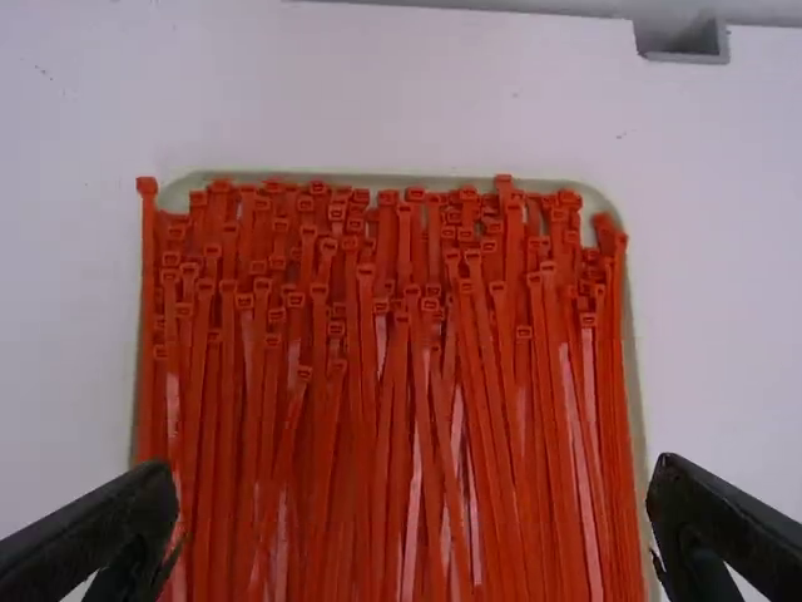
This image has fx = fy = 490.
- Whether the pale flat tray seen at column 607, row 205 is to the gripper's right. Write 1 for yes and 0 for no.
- 1
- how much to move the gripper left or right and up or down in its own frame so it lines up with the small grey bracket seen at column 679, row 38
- right by 0.186 m; up by 0.091 m
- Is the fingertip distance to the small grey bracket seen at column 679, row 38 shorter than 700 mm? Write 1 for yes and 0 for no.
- 1
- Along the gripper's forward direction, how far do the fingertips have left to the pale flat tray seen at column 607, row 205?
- 0.210 m
